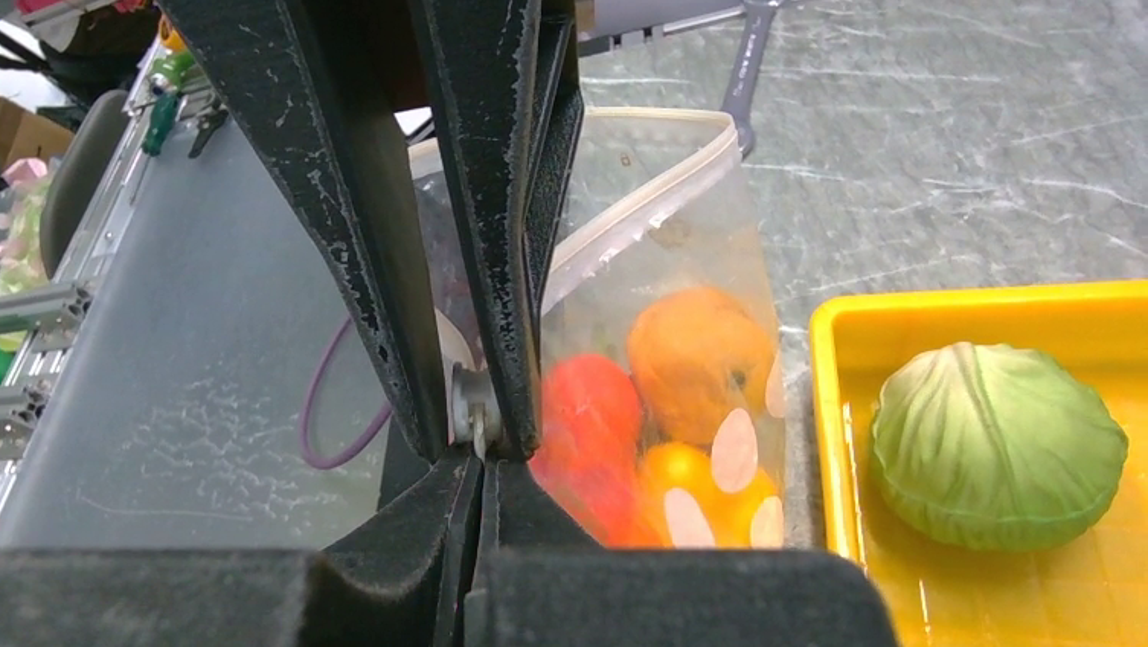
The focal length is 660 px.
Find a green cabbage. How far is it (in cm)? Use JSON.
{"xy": [1002, 444], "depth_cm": 27.6}
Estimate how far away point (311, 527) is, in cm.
46.5
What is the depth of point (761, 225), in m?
0.470
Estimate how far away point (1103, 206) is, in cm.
39.7
